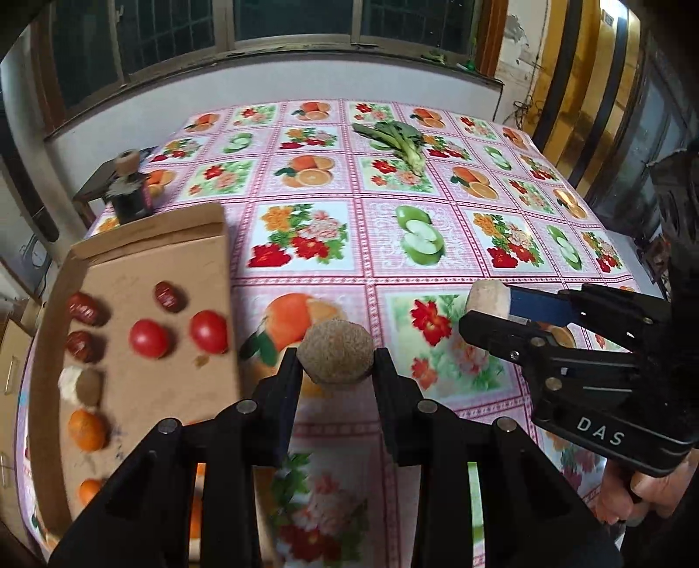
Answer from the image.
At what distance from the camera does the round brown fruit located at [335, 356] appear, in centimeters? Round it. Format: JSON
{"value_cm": 10}
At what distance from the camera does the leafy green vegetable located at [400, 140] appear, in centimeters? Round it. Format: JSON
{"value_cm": 36}
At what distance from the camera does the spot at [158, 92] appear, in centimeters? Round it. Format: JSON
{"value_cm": 87}
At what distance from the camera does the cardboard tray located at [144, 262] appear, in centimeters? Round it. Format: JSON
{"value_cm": 23}
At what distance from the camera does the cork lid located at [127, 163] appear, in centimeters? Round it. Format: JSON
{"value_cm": 22}
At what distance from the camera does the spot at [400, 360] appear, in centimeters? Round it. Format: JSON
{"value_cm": 19}
